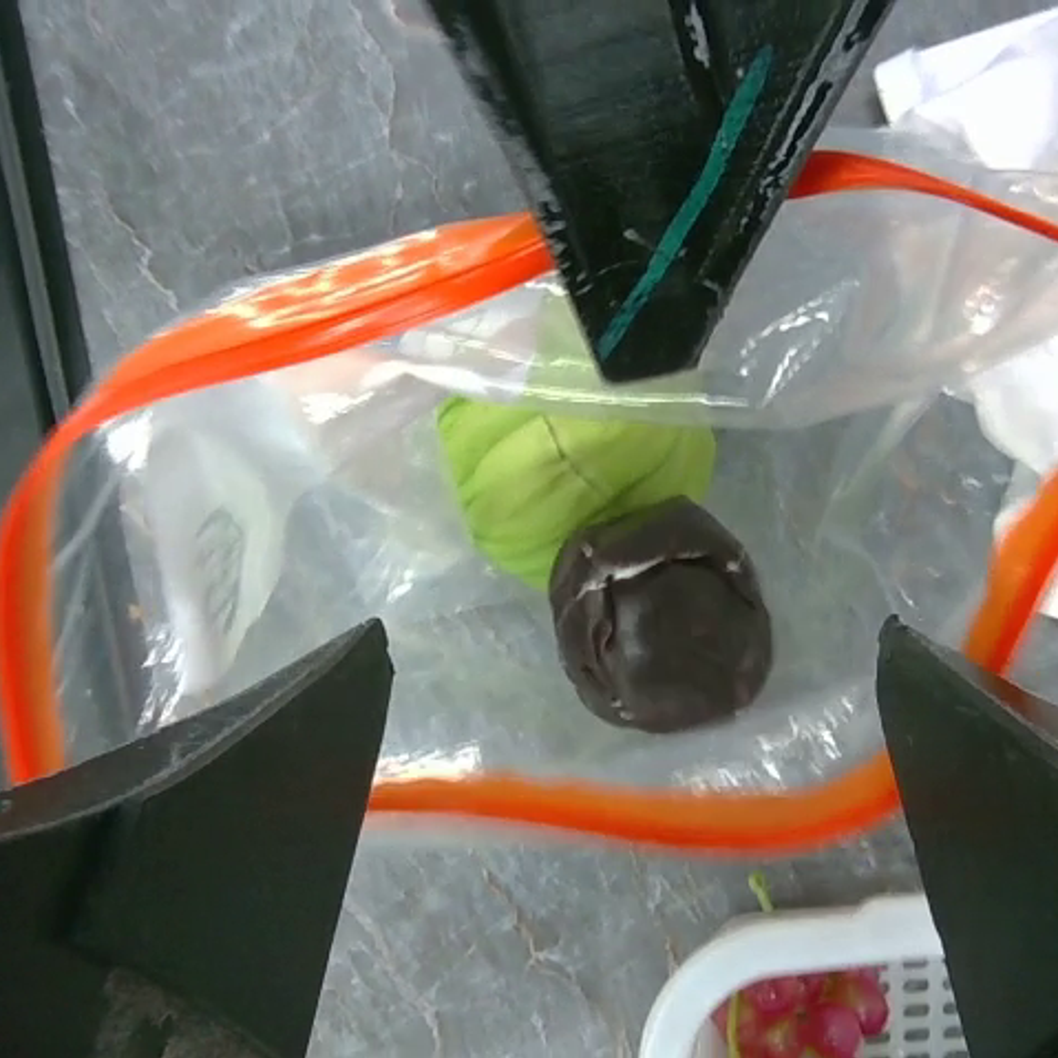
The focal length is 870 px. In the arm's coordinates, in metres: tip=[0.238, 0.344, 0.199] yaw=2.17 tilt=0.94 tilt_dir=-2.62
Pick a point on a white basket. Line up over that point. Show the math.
White basket: pixel (884, 933)
Spot straight below the gripper: (607, 636)
Gap right in the picture ≈ 0.076 m
Gap up in the picture ≈ -0.082 m
Picture right, in the arm's axes = (cos(yaw), sin(yaw)) = (cos(2.17), sin(2.17)) = (-0.564, 0.826)
Picture up, in the arm's axes = (-sin(yaw), cos(yaw)) = (-0.826, -0.564)
Move = gap right × picture right + gap up × picture up = 0.076 × (-0.564, 0.826) + (-0.082) × (-0.826, -0.564) = (0.025, 0.109) m
Target = tip + move = (0.238, 0.344) + (0.025, 0.109) = (0.263, 0.453) m
Distance to move = √(0.025² + 0.109²) = 0.112 m
Already lined up (within 0.02 m)? 0.112 ≥ 0.02, so no
